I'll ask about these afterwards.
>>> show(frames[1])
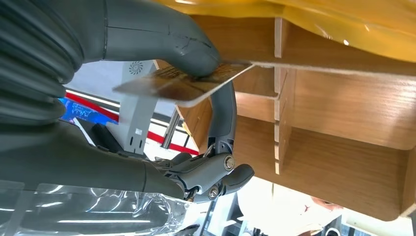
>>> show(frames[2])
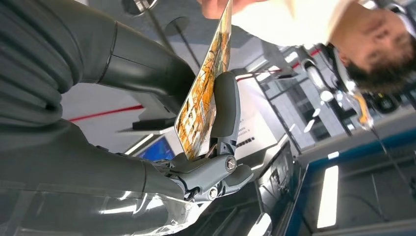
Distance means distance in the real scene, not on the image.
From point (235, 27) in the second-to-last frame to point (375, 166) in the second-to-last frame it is 16.9 cm.
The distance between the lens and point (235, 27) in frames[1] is 14.1 cm.
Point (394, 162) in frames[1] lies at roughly 17.8 cm from the camera.
